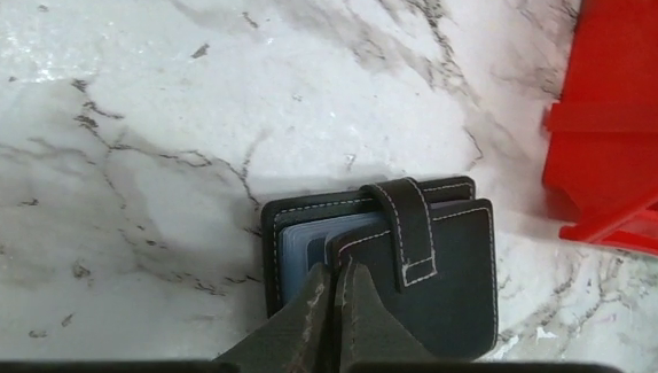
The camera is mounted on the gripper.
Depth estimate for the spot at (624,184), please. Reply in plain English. It's 20.0 centimeters away.
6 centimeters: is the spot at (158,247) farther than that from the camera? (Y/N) Y
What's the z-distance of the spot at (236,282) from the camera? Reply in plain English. The spot at (236,282) sits about 17.1 centimeters away.
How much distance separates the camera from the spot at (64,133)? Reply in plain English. That's 14.4 centimeters.
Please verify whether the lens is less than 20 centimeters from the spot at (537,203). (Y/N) N
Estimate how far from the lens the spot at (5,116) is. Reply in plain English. The camera is 13.7 centimeters from the spot at (5,116).
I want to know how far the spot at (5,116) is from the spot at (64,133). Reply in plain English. About 1.4 centimeters apart.
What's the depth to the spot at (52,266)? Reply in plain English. It's roughly 14.5 centimeters from the lens.
